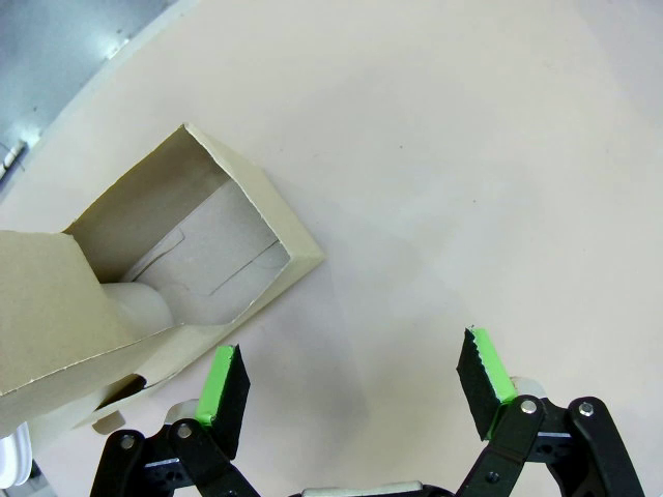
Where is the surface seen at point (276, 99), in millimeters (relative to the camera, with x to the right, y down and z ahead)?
(-40, -111, 254)

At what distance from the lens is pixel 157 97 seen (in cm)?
26.9

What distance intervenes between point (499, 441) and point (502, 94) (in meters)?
0.234

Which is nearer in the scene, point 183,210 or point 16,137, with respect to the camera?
point 183,210

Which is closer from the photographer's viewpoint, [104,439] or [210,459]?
[210,459]

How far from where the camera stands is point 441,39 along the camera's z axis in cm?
23.9

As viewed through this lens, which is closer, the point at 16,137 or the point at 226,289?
the point at 226,289

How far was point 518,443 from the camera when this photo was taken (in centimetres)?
7.7

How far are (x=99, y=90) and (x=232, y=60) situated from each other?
140 millimetres

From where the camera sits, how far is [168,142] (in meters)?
0.169

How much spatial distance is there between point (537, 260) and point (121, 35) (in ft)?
6.053

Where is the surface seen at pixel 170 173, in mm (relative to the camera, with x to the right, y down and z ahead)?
(-91, -46, 196)

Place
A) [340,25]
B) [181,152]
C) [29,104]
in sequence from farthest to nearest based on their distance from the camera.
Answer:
[29,104] → [340,25] → [181,152]

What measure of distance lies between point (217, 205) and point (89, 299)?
12.4cm

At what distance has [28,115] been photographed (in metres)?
1.392

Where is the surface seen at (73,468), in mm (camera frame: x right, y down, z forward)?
(-258, 215, 267)

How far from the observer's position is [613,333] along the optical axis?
0.211 m

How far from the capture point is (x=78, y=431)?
26.5cm

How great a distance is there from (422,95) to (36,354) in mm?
261

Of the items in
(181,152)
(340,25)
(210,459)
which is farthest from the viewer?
(340,25)

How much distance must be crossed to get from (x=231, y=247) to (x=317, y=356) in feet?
0.307

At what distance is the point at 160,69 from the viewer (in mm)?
271

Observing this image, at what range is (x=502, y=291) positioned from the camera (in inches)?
8.87
